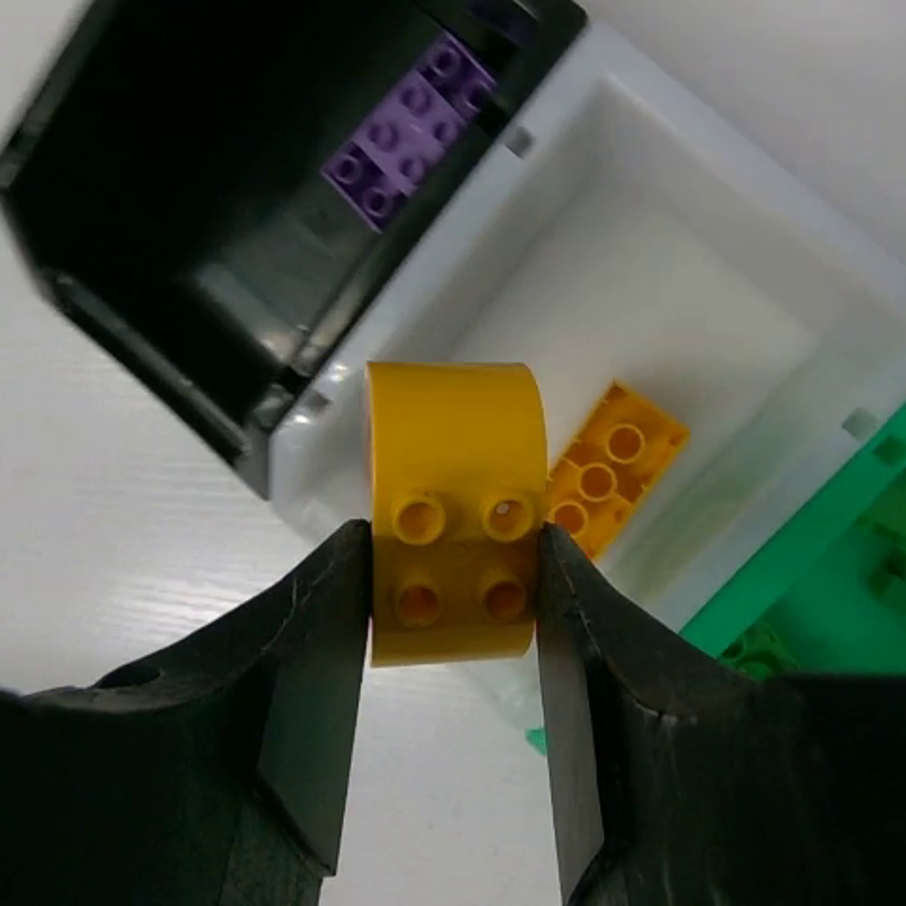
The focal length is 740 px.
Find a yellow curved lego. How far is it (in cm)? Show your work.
Pixel: (455, 499)
Opposite edges: (455, 365), (461, 659)
Size in pixels = √((461 − 455)² + (659 − 365)²) = 294 px
Real size ≈ 5.7 cm
Depth = focal length × real size ÷ size in pixels = 740 × 5.7 ÷ 294 = 14.3 cm
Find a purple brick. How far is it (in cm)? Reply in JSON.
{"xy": [412, 123], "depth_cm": 24.9}
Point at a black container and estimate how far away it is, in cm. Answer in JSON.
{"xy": [127, 284], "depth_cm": 27.6}
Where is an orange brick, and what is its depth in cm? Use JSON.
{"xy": [616, 463], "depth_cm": 24.9}
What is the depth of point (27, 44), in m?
0.295
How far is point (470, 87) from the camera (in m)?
0.243
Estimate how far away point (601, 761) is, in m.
0.064
